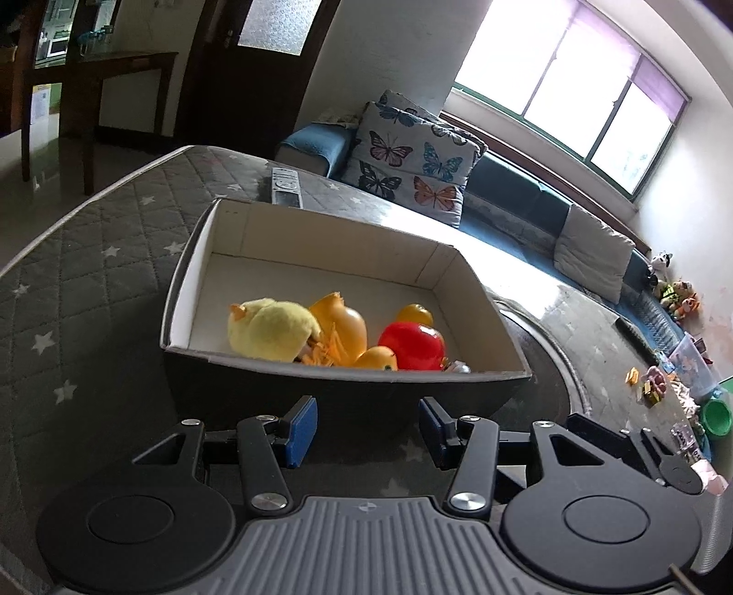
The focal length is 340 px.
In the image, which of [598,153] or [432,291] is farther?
[598,153]

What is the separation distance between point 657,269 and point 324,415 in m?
2.814

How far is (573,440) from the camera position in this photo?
0.078 m

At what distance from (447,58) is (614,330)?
5.595 feet

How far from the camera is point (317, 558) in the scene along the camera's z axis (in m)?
0.046

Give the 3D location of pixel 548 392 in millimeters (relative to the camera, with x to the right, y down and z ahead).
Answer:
(225, 89, 380)

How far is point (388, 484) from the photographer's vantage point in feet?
0.740

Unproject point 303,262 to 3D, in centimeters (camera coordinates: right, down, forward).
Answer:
(-7.0, -6.4, 35.7)

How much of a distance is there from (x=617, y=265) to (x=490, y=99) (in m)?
1.545

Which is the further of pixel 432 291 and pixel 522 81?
pixel 522 81

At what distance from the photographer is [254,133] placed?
6.344 feet

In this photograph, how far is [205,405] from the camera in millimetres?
195

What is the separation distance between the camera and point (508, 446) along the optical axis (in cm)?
8.9

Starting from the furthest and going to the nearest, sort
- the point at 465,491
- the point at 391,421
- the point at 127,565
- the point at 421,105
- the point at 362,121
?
the point at 421,105
the point at 362,121
the point at 391,421
the point at 465,491
the point at 127,565

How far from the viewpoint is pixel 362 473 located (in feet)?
0.738

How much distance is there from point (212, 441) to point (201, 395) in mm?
115

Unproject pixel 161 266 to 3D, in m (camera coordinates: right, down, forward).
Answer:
(-0.208, -0.056, 0.295)

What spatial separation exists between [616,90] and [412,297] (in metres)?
3.100

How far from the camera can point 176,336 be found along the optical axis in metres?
0.185

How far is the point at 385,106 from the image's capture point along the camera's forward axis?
1415 mm

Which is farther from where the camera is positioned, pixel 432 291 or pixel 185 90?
pixel 185 90

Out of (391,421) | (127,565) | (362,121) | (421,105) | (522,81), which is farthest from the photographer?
(522,81)

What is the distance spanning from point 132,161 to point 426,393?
242.0 cm
